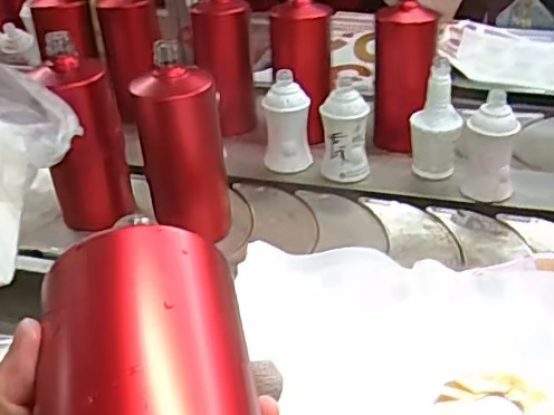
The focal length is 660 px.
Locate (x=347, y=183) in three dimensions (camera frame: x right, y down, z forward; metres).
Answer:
(0.086, -0.029, 0.795)

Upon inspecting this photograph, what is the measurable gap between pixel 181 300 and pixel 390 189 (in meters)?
0.55

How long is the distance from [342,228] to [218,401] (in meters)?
0.50

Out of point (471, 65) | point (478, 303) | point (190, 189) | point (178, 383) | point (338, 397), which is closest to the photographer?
point (178, 383)

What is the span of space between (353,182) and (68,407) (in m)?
0.59

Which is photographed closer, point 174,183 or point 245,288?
point 245,288

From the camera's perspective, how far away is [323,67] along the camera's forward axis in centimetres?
89.0

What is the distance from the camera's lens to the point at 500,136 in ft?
2.35

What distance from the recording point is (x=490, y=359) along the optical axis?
51.6 cm

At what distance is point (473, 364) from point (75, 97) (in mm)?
472

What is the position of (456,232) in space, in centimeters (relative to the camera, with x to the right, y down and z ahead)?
(19.7, 2.8, 71.4)

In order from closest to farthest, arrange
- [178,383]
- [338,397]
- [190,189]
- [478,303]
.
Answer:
1. [178,383]
2. [338,397]
3. [478,303]
4. [190,189]

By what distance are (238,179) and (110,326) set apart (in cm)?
56.6

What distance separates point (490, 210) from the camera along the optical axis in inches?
29.05

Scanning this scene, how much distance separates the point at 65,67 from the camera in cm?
68.9

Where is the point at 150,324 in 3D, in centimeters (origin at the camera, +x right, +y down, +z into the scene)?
(-5.0, 4.6, 26.2)

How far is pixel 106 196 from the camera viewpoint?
2.498ft

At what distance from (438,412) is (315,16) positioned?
1.824ft

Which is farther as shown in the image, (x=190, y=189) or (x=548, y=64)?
(x=548, y=64)

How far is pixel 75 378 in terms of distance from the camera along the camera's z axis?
24.3 cm

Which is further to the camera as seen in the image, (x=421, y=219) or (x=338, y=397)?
(x=421, y=219)

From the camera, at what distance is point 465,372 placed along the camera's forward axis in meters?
0.50

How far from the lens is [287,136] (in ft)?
2.63
